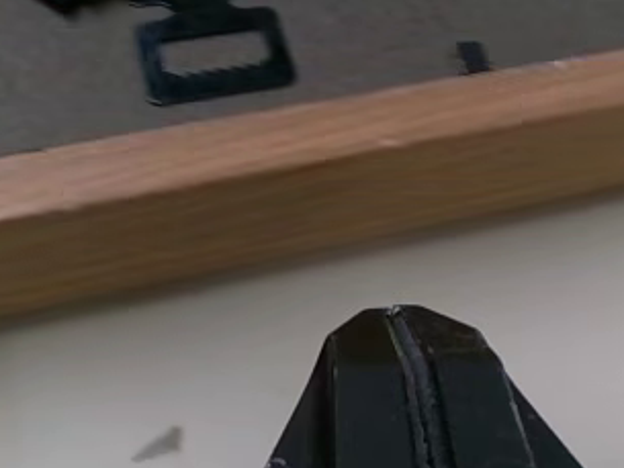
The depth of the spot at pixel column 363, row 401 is 0.07 m.
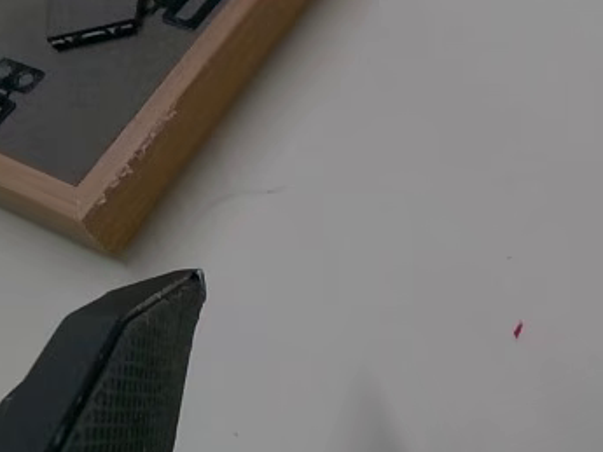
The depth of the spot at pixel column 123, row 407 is 0.07 m.
